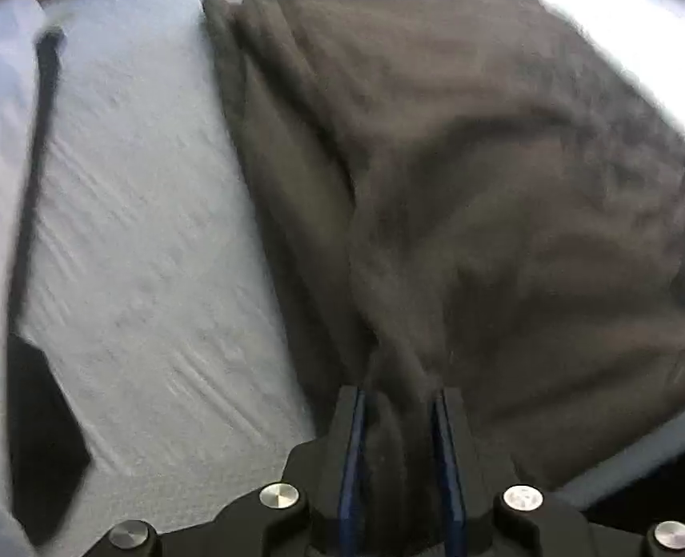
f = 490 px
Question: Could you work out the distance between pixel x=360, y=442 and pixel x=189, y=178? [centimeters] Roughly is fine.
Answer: 15 centimeters

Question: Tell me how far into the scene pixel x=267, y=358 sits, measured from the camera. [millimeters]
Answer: 162 millimeters

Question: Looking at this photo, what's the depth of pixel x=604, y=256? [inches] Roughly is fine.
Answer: 7 inches

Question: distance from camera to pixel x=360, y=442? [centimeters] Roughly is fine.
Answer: 9 centimeters

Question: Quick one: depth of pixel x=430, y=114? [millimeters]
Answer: 198 millimeters

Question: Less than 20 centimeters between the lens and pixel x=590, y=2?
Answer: Nope

